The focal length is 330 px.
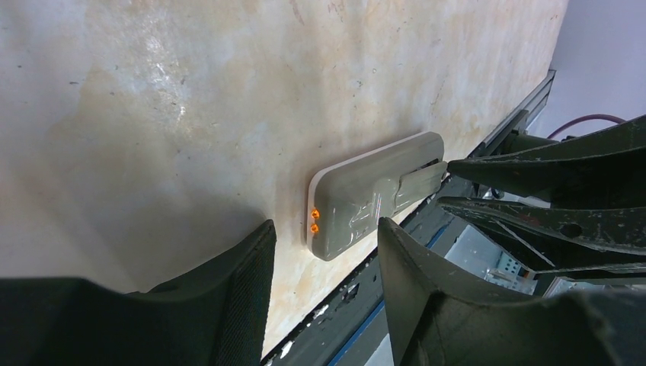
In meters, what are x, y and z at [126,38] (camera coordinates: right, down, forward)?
(-0.053, -0.038, 0.085)

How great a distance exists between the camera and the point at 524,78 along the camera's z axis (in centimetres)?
46.3

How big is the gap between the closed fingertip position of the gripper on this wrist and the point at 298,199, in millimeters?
22

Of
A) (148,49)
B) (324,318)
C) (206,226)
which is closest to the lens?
(148,49)

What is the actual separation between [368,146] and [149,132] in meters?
0.125

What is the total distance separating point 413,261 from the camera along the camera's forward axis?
0.096 m

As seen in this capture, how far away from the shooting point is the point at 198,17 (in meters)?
0.097

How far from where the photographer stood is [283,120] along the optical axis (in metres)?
0.137

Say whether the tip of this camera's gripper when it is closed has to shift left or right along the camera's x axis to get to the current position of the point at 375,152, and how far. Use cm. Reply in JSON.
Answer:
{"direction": "right", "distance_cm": 2.7}

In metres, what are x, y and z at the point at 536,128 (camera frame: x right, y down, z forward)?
(0.441, -0.116, 0.691)

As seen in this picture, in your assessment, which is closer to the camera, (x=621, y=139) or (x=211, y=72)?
(x=211, y=72)

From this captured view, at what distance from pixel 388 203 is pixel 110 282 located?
13.6 centimetres

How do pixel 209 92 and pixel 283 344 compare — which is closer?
pixel 209 92

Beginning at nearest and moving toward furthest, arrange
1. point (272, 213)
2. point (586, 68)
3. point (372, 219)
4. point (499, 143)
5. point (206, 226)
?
point (206, 226), point (272, 213), point (372, 219), point (499, 143), point (586, 68)

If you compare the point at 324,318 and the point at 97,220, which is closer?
the point at 97,220

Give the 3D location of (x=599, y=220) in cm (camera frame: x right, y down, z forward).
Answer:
(13.2, 1.8, 15.8)

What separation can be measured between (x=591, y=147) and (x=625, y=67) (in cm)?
57.6

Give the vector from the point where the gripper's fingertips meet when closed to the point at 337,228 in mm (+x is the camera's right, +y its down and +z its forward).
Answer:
(4, 3, 12)

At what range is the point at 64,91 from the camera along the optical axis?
79mm

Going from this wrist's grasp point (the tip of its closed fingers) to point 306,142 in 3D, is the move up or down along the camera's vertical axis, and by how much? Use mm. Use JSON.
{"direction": "up", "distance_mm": 38}

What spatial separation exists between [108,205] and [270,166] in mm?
62

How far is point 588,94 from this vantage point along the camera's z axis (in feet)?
2.039

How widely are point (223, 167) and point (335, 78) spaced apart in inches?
2.69

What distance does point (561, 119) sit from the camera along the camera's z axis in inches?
26.44

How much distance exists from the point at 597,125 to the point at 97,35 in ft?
2.626

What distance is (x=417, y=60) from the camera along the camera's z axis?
0.209m

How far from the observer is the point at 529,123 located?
591 millimetres
